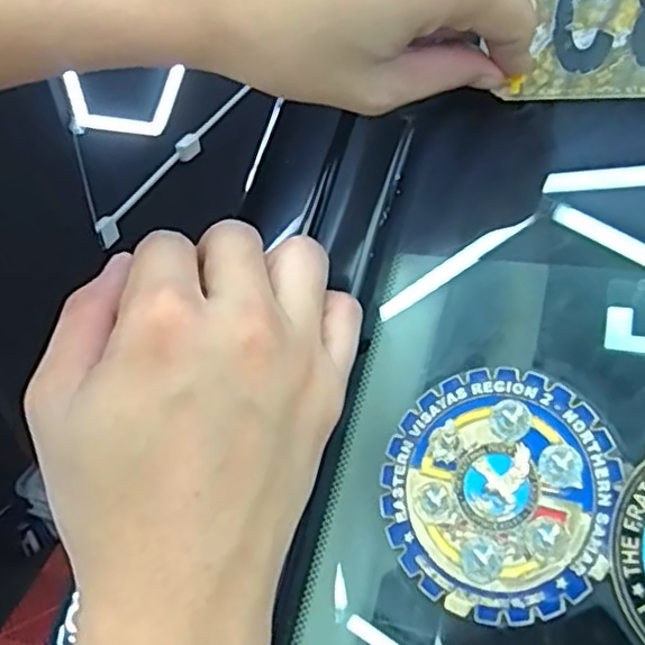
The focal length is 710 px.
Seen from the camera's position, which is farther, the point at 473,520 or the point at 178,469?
the point at 473,520

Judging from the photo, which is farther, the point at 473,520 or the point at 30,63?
the point at 473,520

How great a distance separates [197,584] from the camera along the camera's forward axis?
201 mm

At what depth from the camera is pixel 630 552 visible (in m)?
0.201

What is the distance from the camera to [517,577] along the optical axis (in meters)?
0.210

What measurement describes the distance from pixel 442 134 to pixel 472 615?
0.552ft

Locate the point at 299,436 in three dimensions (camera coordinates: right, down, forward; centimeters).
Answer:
(-0.6, 3.4, 21.7)

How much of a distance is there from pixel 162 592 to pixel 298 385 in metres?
0.065

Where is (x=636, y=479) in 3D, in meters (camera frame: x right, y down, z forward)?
(0.093, 0.046, 0.205)

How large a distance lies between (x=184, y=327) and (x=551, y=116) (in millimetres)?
156

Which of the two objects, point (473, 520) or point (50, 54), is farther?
point (473, 520)

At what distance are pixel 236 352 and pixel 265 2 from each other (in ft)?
0.321

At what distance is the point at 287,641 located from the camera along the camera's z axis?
0.777ft

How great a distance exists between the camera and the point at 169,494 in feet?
0.651

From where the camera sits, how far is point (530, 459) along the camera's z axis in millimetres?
217

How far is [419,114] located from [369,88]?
2.24 inches

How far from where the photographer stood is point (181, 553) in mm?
200

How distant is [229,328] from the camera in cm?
20.2

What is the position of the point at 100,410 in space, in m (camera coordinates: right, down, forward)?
(-0.059, 0.023, 0.199)

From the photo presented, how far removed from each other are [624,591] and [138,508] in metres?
0.137

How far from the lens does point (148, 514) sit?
199mm
